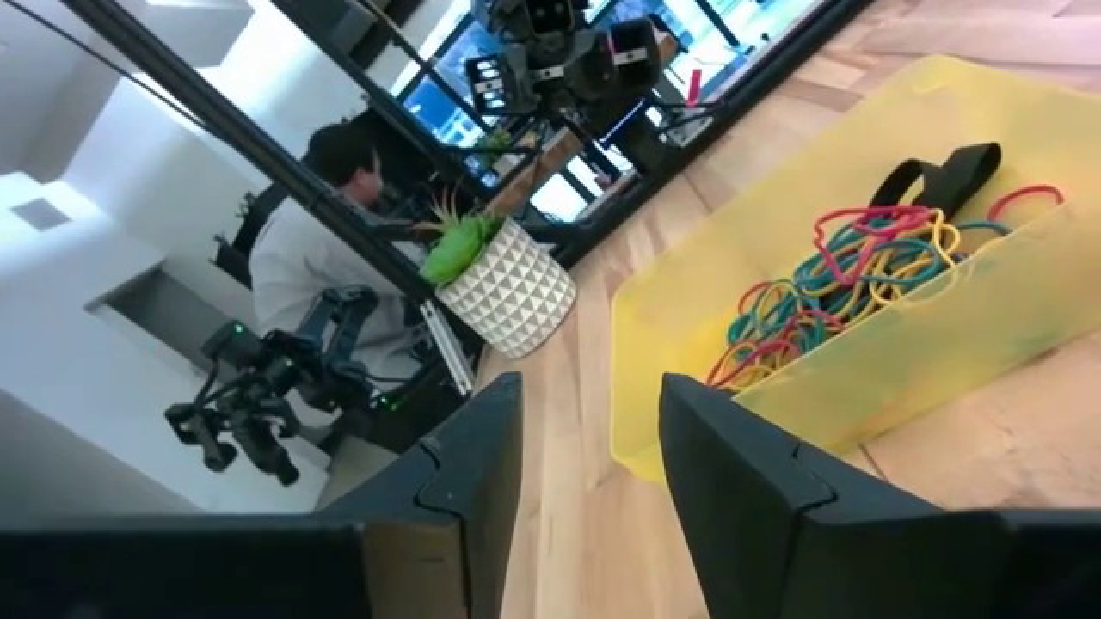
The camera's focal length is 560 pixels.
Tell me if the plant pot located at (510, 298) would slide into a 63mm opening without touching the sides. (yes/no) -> No.
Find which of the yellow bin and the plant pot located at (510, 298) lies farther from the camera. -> The plant pot.
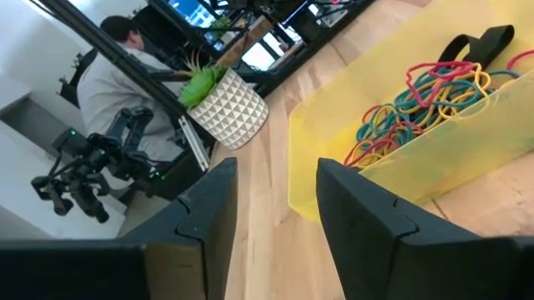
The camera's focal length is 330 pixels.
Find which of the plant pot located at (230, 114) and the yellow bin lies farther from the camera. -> The plant pot.
